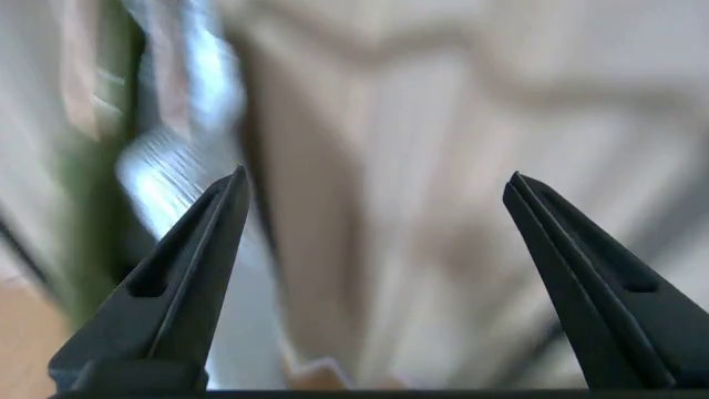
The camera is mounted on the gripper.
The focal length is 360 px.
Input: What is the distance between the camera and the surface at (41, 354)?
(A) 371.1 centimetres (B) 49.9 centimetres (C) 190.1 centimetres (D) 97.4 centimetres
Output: D
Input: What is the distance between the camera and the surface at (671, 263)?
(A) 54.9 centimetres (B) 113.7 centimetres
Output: A
